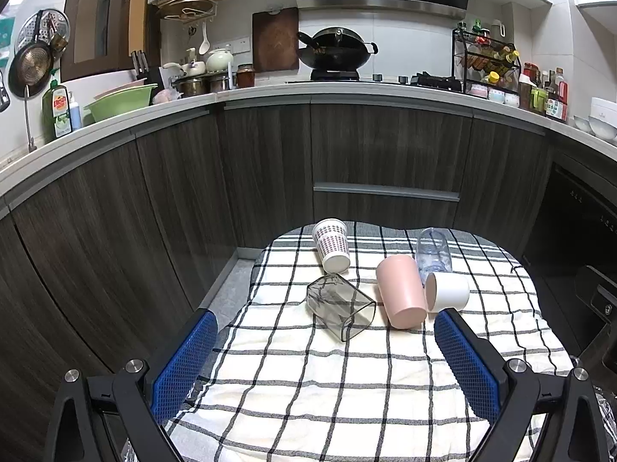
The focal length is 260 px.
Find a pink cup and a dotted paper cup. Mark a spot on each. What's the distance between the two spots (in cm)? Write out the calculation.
Pink cup: at (398, 278), depth ≈ 39.0 cm
Dotted paper cup: at (329, 234), depth ≈ 50.2 cm
Difference across the image ≈ 12.5 cm
Depth difference = 50.2 − 39.0 = 11.2 cm
Distance = √(difference across the image² + depth difference²) = √(12.5² + 11.2²) = 16.8 cm
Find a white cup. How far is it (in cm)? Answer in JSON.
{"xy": [446, 290], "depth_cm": 37.2}
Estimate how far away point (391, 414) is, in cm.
26.2
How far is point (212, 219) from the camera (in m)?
0.994
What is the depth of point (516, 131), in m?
0.752
